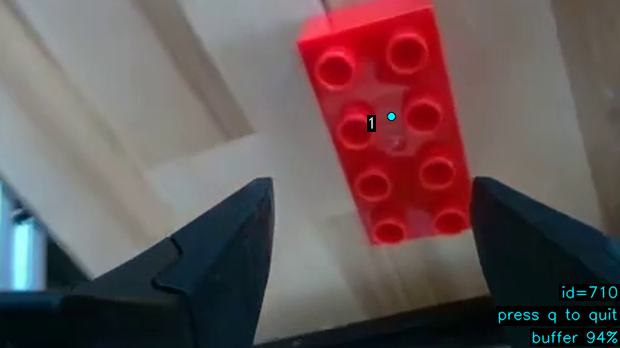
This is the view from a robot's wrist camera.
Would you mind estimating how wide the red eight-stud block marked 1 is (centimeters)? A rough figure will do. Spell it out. Three centimetres.
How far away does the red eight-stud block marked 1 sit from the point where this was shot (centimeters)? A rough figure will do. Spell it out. Eleven centimetres.
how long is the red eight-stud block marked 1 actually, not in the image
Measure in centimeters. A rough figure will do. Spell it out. Six centimetres.
